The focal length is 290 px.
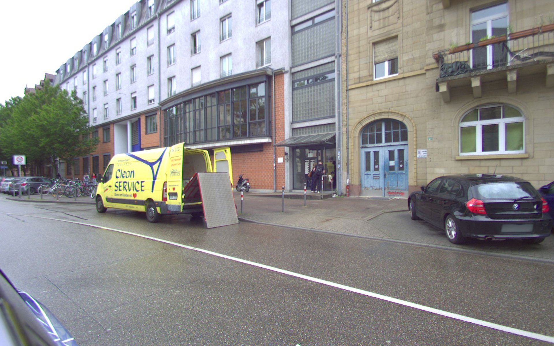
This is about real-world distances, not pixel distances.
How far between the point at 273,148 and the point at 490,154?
34.7 ft

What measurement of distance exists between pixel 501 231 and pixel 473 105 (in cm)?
733

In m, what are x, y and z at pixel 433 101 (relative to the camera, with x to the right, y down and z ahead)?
(6.58, -2.83, 11.79)

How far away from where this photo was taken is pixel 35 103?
3404 cm

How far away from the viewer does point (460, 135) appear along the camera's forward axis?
1139 centimetres

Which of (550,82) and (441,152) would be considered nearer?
(550,82)

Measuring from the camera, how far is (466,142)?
11544 millimetres

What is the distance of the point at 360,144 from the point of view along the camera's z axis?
14.4m

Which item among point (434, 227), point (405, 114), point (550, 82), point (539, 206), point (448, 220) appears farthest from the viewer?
point (405, 114)

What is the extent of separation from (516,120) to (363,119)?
18.9 ft

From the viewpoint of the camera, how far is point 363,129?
563 inches

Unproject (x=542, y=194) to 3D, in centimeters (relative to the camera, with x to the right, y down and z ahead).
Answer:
(497, 41, 531)

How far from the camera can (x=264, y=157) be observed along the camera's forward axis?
59.9 feet

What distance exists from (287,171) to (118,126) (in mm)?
25797

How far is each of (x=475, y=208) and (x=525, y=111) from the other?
23.5ft

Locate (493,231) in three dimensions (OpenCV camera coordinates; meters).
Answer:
(4.23, 1.11, 5.51)

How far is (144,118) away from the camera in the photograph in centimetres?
2840

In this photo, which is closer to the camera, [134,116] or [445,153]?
[445,153]

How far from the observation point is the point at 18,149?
112ft

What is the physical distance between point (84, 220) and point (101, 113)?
30353 millimetres

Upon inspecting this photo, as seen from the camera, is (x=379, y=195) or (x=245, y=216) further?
(x=379, y=195)

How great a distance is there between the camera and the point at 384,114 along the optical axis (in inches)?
528

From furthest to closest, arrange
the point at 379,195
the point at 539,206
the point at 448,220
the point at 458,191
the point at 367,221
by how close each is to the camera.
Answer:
the point at 379,195
the point at 367,221
the point at 458,191
the point at 448,220
the point at 539,206
